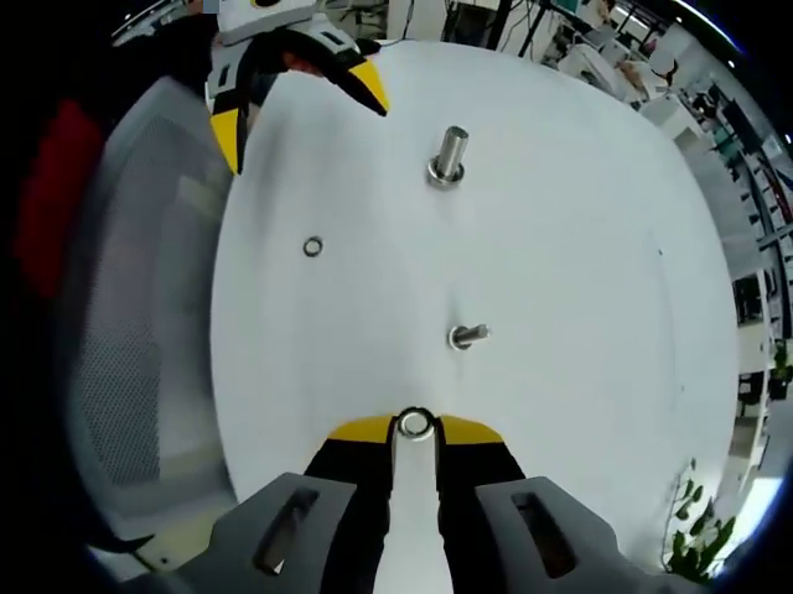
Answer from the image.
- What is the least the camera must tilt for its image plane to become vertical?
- About 77 deg.
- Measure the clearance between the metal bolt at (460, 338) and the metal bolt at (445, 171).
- About 5 inches.
